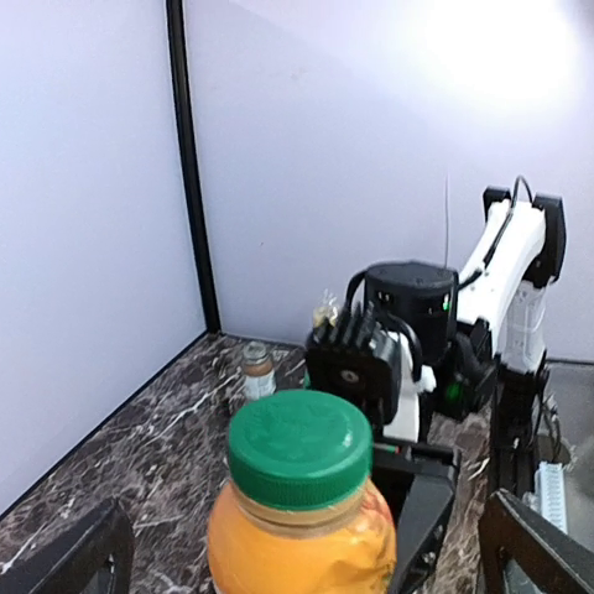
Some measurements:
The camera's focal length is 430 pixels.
To be level with the orange bottle at (301, 522), the gripper must still advance 0.6 centimetres.
